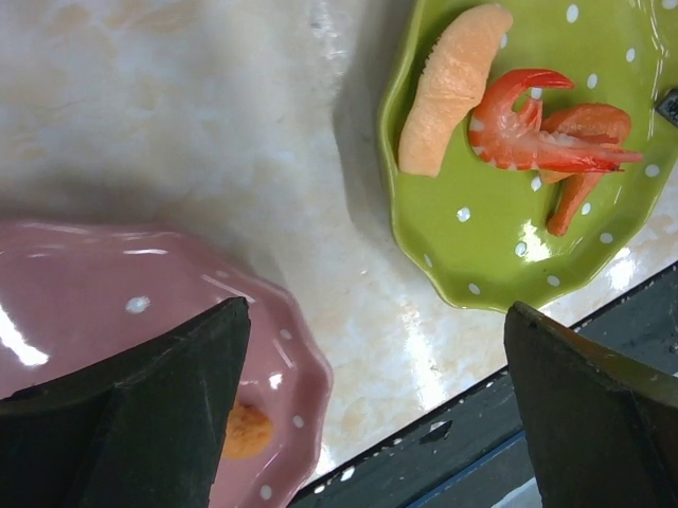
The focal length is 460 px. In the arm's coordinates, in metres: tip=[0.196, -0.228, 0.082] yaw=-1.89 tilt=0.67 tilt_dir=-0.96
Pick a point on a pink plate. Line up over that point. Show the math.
Pink plate: pixel (45, 295)
Where the gripper would land: (304, 247)
Offset right in the picture ~ -0.100 m
Offset up in the picture ~ 0.000 m
Picture right, in the arm's axes = (cos(yaw), sin(yaw)) = (cos(-1.89), sin(-1.89)) = (-0.314, -0.949)
Picture up, in the arm's axes = (-sin(yaw), cos(yaw)) = (0.949, -0.314)
Move = offset right * picture right + offset up * picture up = -0.100 * (-0.314, -0.949) + 0.000 * (0.949, -0.314) = (0.031, 0.095) m
Goal = tip + move = (0.196, -0.228) + (0.031, 0.095) = (0.227, -0.133) m
Length of the move = sqrt(0.031**2 + 0.095**2) = 0.100 m
Lined up before the move (within 0.02 m)? 0.100 >= 0.02, so no
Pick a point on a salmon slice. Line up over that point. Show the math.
Salmon slice: pixel (459, 60)
Where the gripper would land: (304, 247)
Offset right in the picture ~ 0.060 m
Offset up in the picture ~ 0.080 m
Picture right, in the arm's axes = (cos(yaw), sin(yaw)) = (cos(-1.89), sin(-1.89)) = (-0.314, -0.949)
Picture up, in the arm's axes = (-sin(yaw), cos(yaw)) = (0.949, -0.314)
Move = offset right * picture right + offset up * picture up = 0.060 * (-0.314, -0.949) + 0.080 * (0.949, -0.314) = (0.057, -0.082) m
Goal = tip + move = (0.196, -0.228) + (0.057, -0.082) = (0.253, -0.310) m
Length of the move = sqrt(0.057**2 + (-0.082)**2) = 0.100 m
Lined up before the move (within 0.02 m)? 0.100 >= 0.02, so no
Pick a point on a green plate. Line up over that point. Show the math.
Green plate: pixel (621, 44)
Where the gripper would land: (304, 247)
Offset right in the picture ~ 0.171 m
Offset up in the picture ~ 0.092 m
Picture right, in the arm's axes = (cos(yaw), sin(yaw)) = (cos(-1.89), sin(-1.89)) = (-0.314, -0.949)
Picture up, in the arm's axes = (-sin(yaw), cos(yaw)) = (0.949, -0.314)
Move = offset right * picture right + offset up * picture up = 0.171 * (-0.314, -0.949) + 0.092 * (0.949, -0.314) = (0.034, -0.191) m
Goal = tip + move = (0.196, -0.228) + (0.034, -0.191) = (0.230, -0.419) m
Length of the move = sqrt(0.034**2 + (-0.191)**2) = 0.194 m
Lined up before the move (within 0.02 m)? 0.194 >= 0.02, so no
